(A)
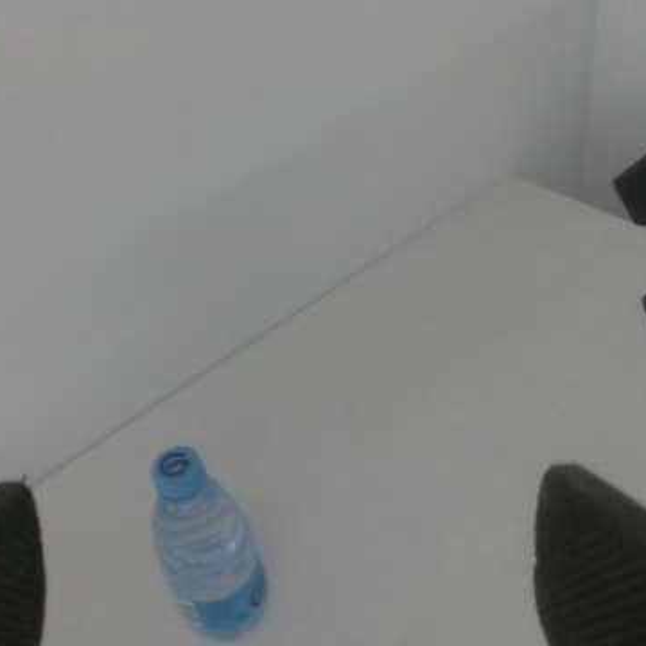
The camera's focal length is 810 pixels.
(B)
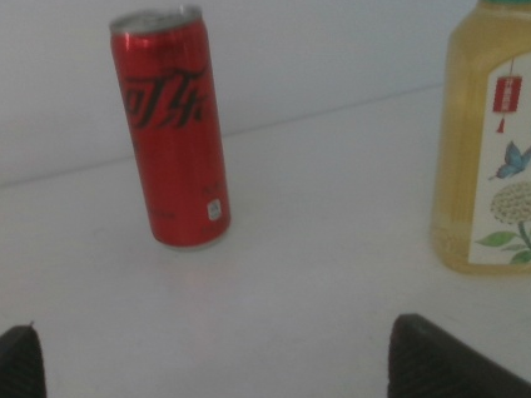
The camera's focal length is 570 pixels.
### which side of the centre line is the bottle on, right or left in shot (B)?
right

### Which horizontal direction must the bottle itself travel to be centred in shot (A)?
right

